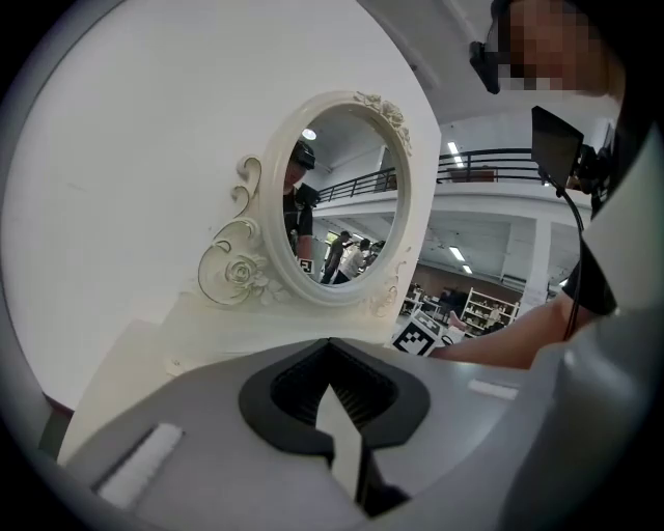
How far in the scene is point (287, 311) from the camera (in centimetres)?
38.2

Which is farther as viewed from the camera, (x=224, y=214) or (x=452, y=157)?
(x=452, y=157)

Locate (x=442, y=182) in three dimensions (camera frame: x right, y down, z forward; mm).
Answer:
(2199, -1552, 2434)

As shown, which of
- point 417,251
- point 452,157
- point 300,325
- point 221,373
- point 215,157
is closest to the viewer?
point 221,373

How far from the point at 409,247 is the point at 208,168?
683 mm

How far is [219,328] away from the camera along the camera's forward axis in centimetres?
29.1

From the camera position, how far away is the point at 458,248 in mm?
3493

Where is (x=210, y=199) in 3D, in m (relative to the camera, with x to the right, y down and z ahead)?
(-0.247, -0.132, 0.272)

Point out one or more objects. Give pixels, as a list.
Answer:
- mirror (338, 196)

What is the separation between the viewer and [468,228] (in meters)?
2.641

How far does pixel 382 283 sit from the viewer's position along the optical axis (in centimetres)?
54.7

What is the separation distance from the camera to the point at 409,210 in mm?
548

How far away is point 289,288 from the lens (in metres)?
0.371

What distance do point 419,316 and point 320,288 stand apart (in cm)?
24.4

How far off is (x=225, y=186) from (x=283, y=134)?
0.548ft

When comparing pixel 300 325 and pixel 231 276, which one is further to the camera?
pixel 300 325

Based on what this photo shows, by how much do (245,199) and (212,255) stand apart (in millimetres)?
127

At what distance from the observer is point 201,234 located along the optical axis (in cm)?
27.8
